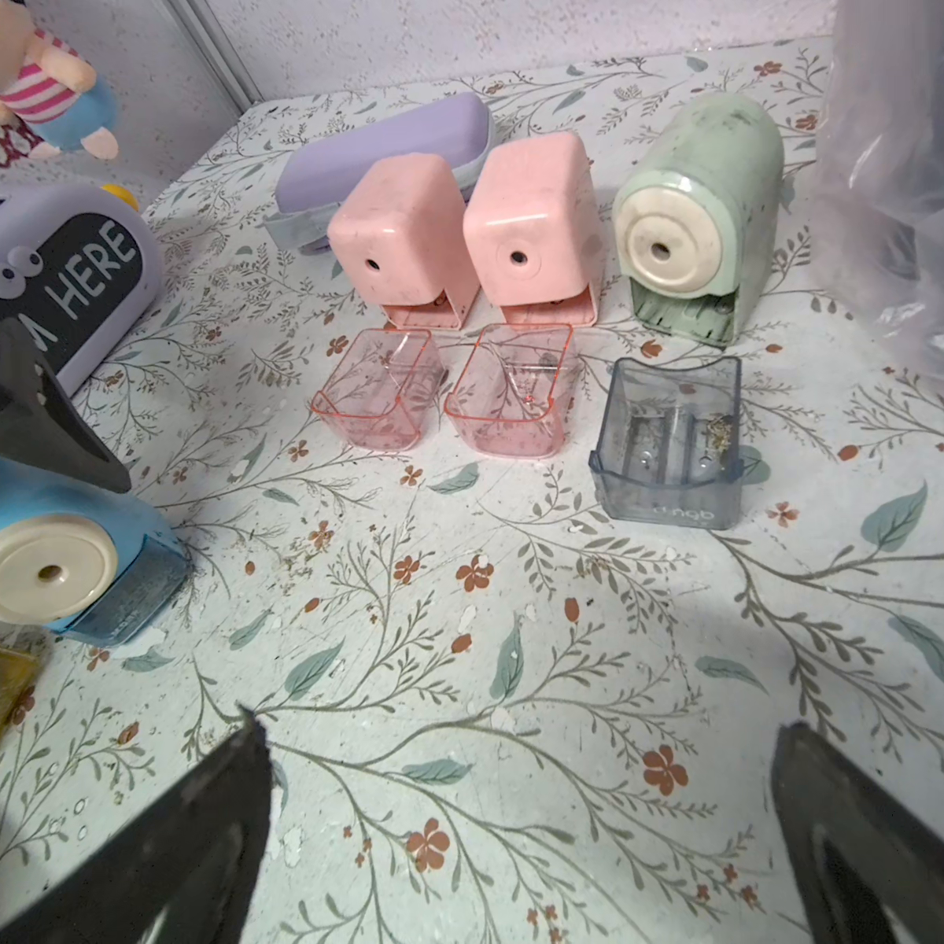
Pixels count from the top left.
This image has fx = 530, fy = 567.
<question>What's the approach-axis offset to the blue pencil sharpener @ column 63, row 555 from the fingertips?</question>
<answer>127 millimeters</answer>
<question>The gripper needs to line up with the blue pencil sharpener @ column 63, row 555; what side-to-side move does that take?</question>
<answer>206 millimeters left</answer>
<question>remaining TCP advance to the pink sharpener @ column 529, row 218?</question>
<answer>200 millimeters</answer>
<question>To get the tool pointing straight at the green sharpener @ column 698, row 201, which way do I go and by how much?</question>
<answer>64 millimeters right, then 81 millimeters up</answer>
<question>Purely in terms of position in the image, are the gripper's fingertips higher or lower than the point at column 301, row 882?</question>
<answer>higher</answer>
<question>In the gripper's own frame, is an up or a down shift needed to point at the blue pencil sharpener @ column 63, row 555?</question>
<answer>down</answer>
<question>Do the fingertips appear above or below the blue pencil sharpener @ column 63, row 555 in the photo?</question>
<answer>below</answer>
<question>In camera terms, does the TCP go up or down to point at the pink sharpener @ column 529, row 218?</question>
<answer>up</answer>
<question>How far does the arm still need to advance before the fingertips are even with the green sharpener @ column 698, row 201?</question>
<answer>160 millimeters</answer>
